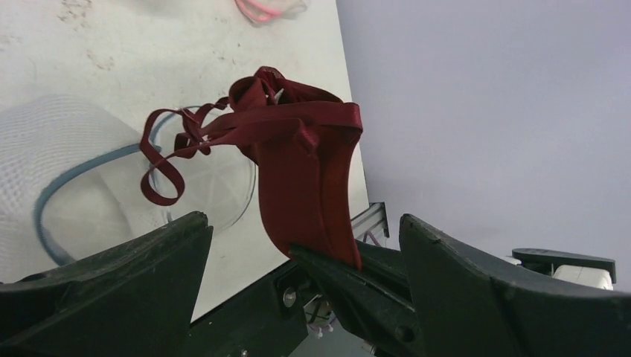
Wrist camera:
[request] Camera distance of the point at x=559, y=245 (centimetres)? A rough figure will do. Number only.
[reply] 60
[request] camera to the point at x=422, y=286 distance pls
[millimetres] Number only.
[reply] 115
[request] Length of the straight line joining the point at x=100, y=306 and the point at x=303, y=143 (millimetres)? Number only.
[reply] 103
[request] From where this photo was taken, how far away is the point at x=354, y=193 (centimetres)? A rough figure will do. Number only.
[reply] 71
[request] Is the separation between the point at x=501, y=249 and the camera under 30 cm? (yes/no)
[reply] No.
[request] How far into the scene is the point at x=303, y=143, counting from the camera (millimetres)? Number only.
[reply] 154
